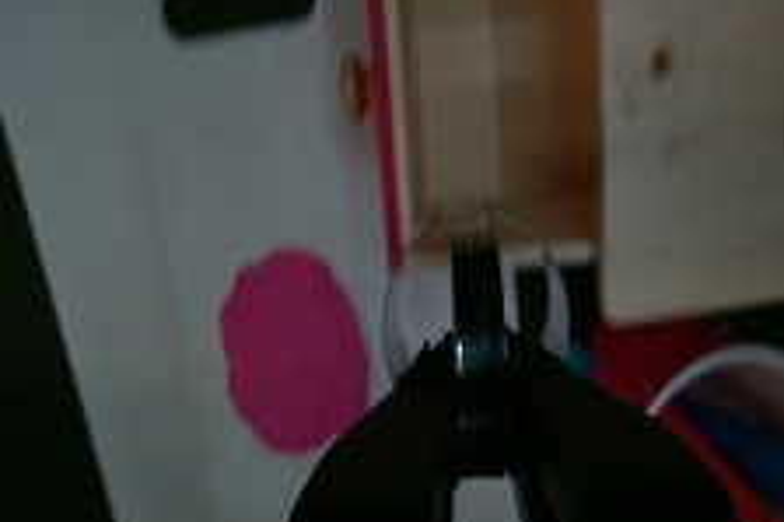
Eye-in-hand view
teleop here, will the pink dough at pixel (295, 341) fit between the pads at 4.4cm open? no
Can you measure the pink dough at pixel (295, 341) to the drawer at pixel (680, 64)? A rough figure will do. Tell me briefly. About 24cm apart.
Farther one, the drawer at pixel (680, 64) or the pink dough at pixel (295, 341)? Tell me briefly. That's the pink dough.
